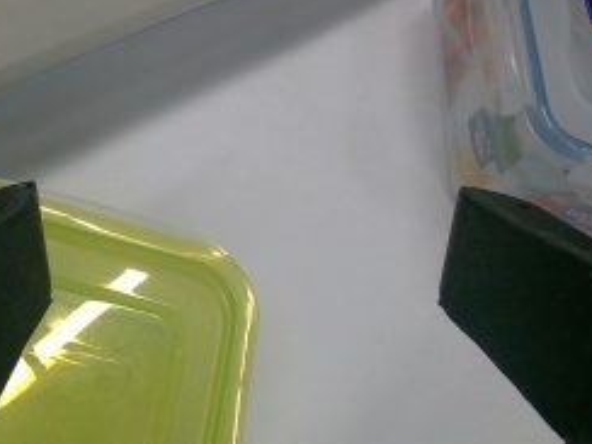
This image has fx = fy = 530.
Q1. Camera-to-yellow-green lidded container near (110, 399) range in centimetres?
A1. 17.7 centimetres

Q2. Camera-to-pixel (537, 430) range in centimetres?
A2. 24.3 centimetres

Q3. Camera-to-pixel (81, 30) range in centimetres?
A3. 23.4 centimetres

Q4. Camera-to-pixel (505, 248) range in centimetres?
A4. 9.4 centimetres

